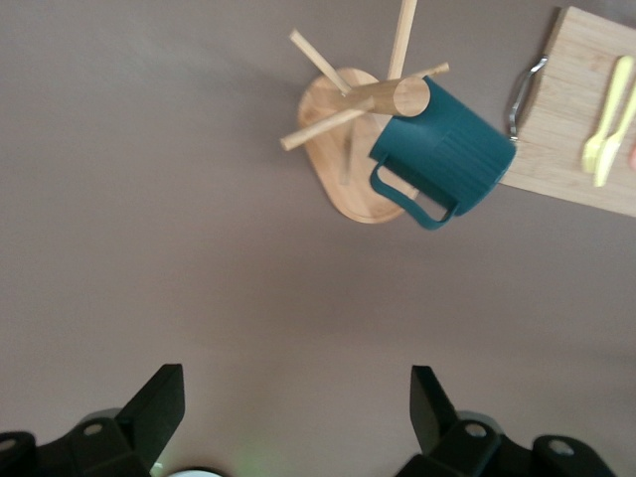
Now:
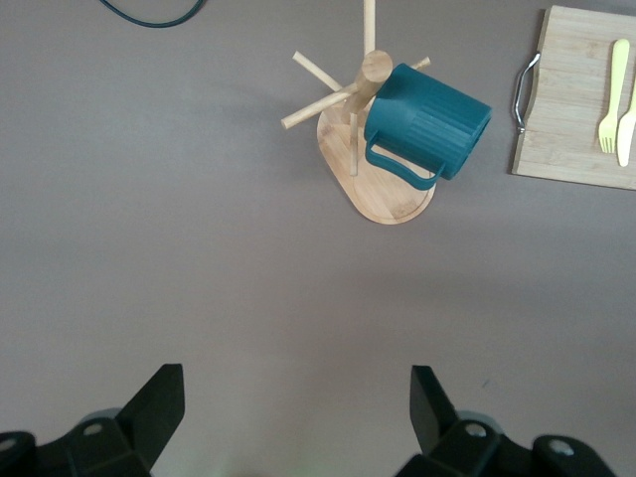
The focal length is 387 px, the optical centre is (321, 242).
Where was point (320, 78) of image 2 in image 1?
[316, 63]
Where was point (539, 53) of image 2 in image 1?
[546, 57]
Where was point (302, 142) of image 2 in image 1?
[281, 123]
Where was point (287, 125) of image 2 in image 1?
[288, 145]
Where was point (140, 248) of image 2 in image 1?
[79, 226]
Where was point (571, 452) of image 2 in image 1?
on the gripper
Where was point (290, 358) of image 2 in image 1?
[247, 349]
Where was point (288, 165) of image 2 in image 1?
[262, 147]
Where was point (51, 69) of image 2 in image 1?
out of view
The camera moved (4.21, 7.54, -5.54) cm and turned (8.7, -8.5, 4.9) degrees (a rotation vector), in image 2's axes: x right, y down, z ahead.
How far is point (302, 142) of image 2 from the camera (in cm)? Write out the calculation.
Same point in image 1: (281, 123)
Lens distortion: small
Without the rotation = (281, 123) rotated by (-8.7, 8.5, -4.9) degrees = (332, 187)
Parallax in y = 187 − 142 = 45 px
Pixels from centre = 187 − 242 = -55 px
Depth = (focal length × move down − pixels from centre × move ahead) / parallax = (387 × 7.54 − (-55) × (-5.54)) / 45 = (2917.98 − 304.7) / 45 = 2613.28 / 45 = 58.1 cm
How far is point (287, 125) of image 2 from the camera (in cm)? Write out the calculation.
Same point in image 1: (288, 145)
Lens distortion: small
Without the rotation = (288, 145) rotated by (-8.7, 8.5, -4.9) degrees = (340, 206)
Parallax in y = 206 − 125 = 81 px
Pixels from centre = 206 − 242 = -36 px
Depth = (focal length × move down − pixels from centre × move ahead) / parallax = (387 × 7.54 − (-36) × (-5.54)) / 81 = (2917.98 − 199.44) / 81 = 2718.54 / 81 = 33.6 cm
